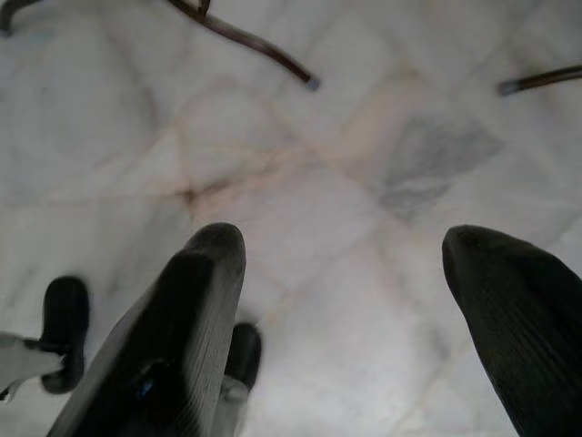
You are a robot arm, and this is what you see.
Which of point (328, 310) and point (19, 54) is the camera farther from?
Answer:
point (19, 54)
What's the distance from my viewpoint to point (562, 192)? I need it in centimetres. No need to be exact.
Answer:
77 cm
Estimate the distance from the camera to point (403, 83). I need it in centimetres. No need to be exact.
Answer:
77 cm
Distance of point (404, 85) from camera < 48 cm? (yes/no)
Answer:
no
Guess how far point (346, 129) is from the lens. I need it in centimetres. No need to be exact.
Answer:
69 cm
Work out how far point (19, 54) is from point (403, 83). I need it in centimetres. No need to be exact.
Answer:
85 cm
depth from camera for point (416, 27)
I need it in centimetres. No need to be exact.
Answer:
83 cm
